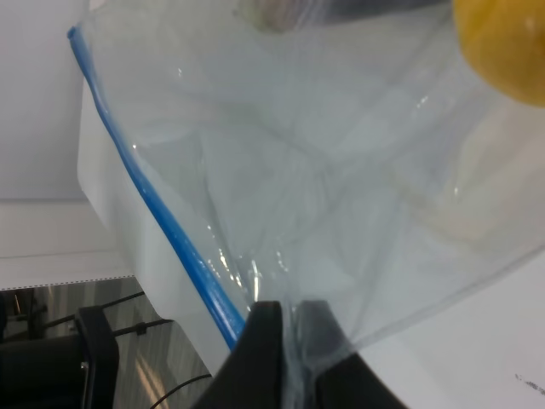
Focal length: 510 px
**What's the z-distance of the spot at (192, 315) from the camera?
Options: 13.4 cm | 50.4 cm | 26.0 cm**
50.4 cm

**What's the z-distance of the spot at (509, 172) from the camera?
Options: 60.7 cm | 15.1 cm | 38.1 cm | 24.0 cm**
24.0 cm

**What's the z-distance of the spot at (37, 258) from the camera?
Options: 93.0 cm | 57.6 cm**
93.0 cm

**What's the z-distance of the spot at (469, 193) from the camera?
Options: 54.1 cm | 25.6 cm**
25.6 cm

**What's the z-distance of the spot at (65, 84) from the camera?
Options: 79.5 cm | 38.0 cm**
79.5 cm

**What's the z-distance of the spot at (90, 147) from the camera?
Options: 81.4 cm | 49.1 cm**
81.4 cm

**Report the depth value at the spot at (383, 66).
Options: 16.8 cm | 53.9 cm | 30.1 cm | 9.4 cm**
30.1 cm

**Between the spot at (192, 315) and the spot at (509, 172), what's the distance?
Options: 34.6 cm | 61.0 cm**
34.6 cm

